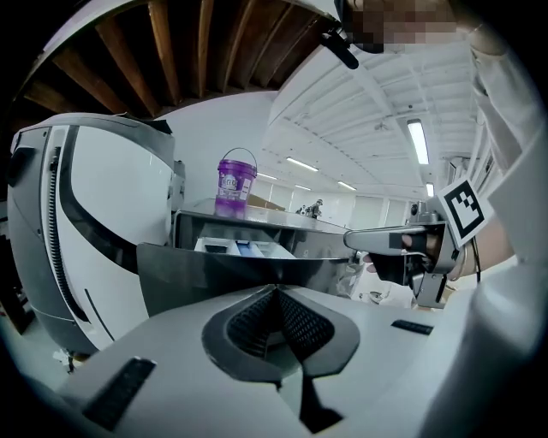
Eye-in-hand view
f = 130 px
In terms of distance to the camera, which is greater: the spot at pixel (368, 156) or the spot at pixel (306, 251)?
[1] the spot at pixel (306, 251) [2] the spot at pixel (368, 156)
2
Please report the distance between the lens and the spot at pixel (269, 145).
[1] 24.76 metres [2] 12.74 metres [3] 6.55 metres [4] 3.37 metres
4
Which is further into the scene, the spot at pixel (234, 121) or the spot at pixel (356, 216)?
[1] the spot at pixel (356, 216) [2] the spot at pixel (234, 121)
1
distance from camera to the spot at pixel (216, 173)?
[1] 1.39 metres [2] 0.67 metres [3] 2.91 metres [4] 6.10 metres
1
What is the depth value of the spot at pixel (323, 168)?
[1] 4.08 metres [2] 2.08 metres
1
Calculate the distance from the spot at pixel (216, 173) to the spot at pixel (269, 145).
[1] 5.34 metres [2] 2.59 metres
2
